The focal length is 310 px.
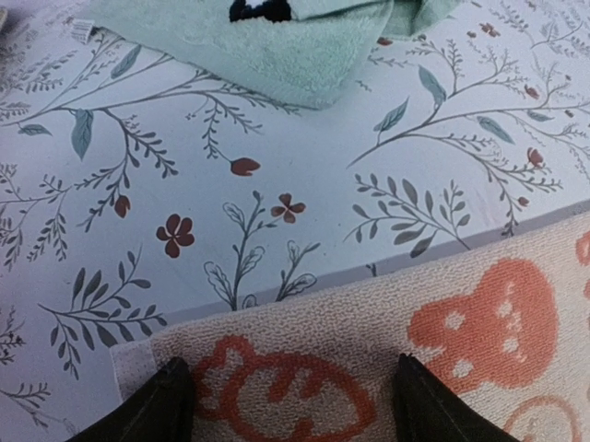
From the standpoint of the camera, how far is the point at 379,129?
0.133m

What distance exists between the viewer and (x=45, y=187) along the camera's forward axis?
13.1 centimetres

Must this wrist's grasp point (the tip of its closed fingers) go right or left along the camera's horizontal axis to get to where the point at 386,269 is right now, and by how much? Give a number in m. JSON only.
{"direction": "right", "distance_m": 0.034}

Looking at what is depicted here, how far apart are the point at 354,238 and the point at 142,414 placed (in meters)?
0.090

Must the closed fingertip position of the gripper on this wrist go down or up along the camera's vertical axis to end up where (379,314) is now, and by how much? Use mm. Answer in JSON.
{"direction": "up", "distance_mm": 19}

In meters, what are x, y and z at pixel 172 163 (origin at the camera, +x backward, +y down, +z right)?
(-0.131, -0.023, -0.053)

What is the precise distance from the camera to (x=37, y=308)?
108 millimetres

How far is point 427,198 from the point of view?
0.393ft

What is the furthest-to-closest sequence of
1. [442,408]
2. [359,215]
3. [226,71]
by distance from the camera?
[226,71]
[359,215]
[442,408]

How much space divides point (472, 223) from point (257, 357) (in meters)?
0.098

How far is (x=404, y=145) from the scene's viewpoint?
0.129 metres

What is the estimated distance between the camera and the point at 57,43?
18.3cm

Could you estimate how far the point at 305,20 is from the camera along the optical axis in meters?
0.137

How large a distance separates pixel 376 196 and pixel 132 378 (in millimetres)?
118

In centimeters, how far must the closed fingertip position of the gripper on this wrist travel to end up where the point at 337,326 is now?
2.2

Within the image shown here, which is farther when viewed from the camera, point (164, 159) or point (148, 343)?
point (164, 159)

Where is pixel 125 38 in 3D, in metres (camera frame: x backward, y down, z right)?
(-0.165, -0.118, -0.110)

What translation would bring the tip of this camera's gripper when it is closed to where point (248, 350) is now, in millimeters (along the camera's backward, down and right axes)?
(-4, -7, -15)

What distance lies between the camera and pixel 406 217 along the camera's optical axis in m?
0.117

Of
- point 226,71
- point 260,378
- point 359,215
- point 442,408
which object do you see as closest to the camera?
point 442,408

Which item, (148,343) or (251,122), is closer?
(148,343)

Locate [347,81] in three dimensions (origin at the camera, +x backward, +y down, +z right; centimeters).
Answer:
(-13.7, -6.4, 2.6)

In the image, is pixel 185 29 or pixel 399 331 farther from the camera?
pixel 185 29

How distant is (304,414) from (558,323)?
10.7 centimetres

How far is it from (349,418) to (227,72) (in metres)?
0.158

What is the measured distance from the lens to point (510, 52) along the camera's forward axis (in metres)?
0.156

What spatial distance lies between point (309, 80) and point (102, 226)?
115mm
